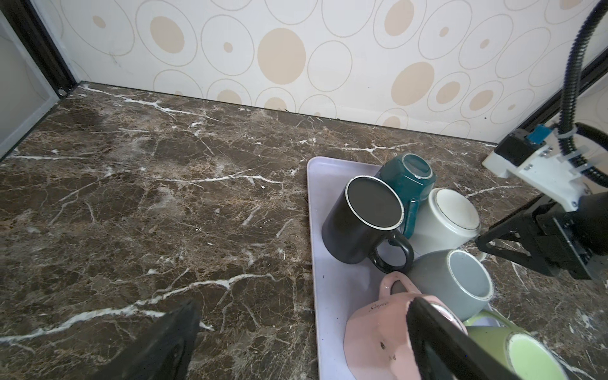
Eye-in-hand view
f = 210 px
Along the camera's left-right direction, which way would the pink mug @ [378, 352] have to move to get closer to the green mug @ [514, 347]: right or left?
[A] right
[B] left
A
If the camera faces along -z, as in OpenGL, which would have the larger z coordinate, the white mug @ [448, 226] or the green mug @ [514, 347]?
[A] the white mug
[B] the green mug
B
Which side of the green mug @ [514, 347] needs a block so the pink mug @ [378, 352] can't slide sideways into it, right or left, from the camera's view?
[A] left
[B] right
A
